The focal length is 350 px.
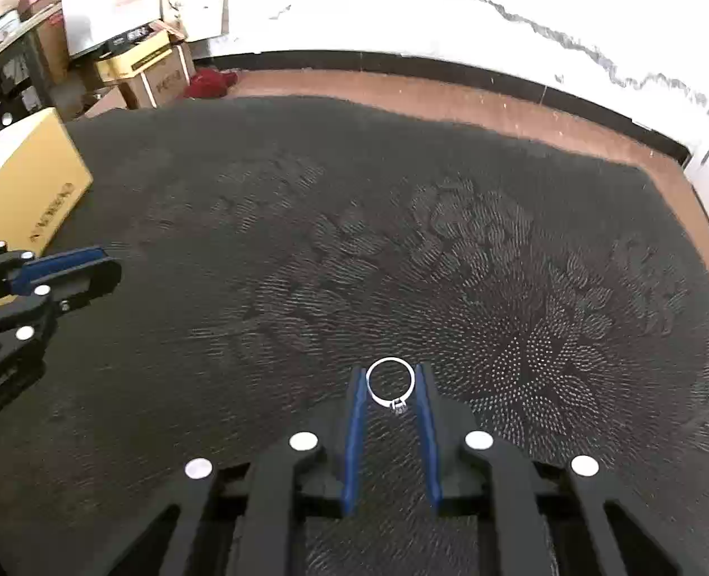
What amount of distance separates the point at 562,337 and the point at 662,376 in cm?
8.9

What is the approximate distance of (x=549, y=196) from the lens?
24.5 cm

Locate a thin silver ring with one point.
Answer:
(390,383)

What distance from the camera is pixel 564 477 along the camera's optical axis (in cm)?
6.0

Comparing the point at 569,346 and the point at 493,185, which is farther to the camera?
the point at 493,185

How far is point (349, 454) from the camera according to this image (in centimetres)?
7.8

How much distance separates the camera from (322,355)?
18.4 centimetres

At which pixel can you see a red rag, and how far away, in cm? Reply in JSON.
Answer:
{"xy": [213, 83], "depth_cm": 121.4}

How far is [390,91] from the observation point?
3.915 feet

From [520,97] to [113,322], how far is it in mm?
1523

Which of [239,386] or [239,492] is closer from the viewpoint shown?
[239,492]

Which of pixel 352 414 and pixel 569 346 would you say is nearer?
pixel 352 414

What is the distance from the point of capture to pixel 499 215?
0.23 metres

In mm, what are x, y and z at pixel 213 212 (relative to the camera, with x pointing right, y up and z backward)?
(-109, 57, -246)

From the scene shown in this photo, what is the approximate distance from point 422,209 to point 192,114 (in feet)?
1.00

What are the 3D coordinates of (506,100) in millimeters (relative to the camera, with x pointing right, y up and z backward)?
(605, 782, -1164)

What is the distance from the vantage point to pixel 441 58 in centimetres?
114.9

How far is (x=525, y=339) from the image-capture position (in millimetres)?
182

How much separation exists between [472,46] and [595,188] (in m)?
1.21
